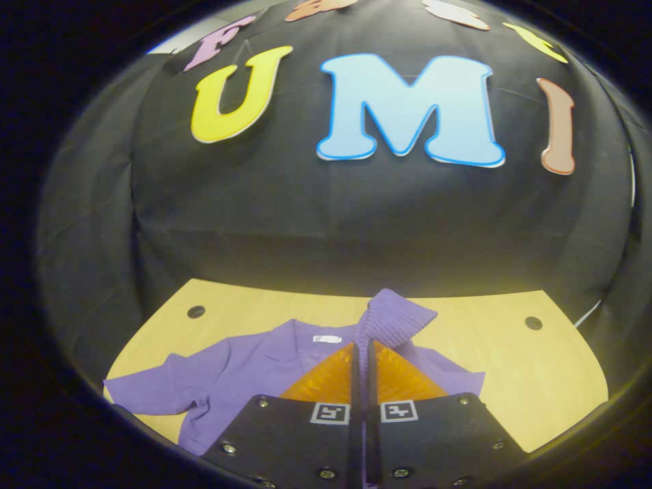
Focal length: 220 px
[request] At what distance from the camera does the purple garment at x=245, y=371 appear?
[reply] about 12 in
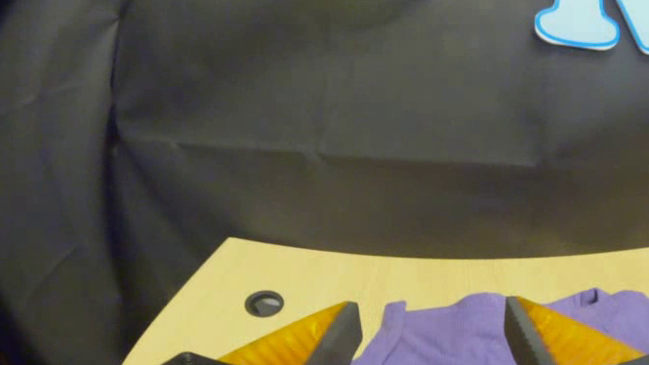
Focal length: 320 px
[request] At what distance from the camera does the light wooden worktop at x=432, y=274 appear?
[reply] about 17 in
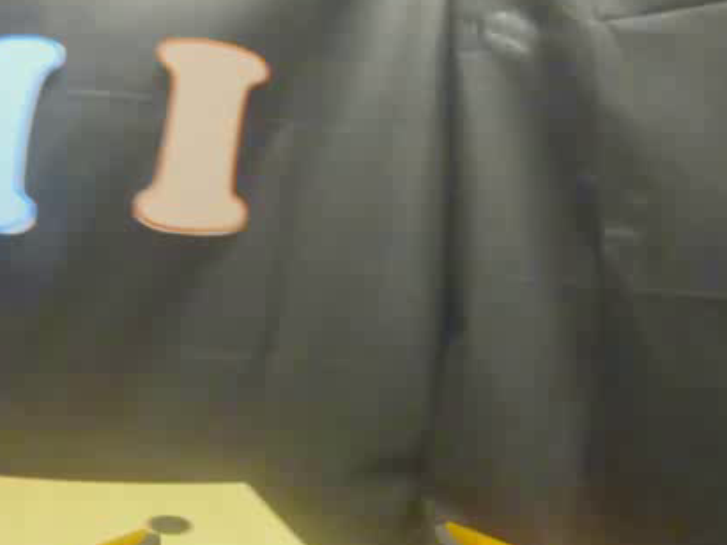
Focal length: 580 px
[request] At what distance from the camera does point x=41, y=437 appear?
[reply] about 26 in
